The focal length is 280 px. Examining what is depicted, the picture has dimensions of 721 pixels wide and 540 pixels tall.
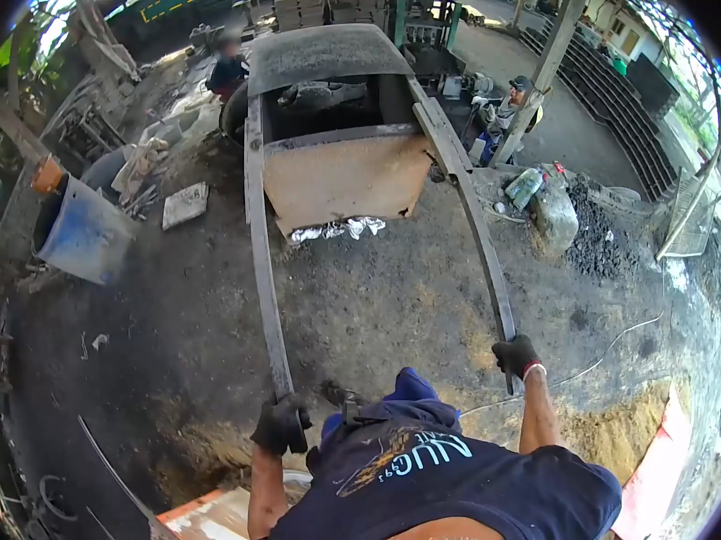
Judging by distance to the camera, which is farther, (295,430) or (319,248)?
(319,248)

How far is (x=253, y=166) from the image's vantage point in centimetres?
67.2

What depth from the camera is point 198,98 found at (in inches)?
122.89

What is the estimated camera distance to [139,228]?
1.580 meters

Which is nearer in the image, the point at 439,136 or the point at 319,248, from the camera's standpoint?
the point at 439,136

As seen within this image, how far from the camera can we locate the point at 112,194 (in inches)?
82.44

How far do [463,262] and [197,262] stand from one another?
5.242ft

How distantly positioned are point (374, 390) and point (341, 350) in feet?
0.876

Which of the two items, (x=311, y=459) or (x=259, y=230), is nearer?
(x=311, y=459)

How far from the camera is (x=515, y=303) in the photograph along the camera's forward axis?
4.875 ft

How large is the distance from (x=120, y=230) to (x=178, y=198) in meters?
0.521

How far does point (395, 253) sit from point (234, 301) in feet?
3.119

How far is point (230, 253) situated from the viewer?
1.538 m

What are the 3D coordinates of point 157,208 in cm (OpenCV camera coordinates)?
(-154.5, -50.3, 167.9)

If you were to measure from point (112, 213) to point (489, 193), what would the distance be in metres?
2.543

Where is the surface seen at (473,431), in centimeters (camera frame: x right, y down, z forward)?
(64.6, 89.6, 126.8)

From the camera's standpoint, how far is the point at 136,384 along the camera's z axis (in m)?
1.259

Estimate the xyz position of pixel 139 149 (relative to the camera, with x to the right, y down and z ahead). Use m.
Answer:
(-2.063, -1.193, 1.815)

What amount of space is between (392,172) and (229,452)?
1.614 m

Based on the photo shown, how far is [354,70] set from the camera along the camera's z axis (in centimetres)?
80.1

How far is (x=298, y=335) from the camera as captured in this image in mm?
1380

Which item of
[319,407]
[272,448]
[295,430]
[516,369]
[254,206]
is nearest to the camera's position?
[272,448]

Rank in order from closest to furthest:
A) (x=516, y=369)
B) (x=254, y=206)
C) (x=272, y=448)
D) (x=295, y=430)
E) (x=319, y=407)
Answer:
(x=272, y=448) < (x=295, y=430) < (x=516, y=369) < (x=254, y=206) < (x=319, y=407)
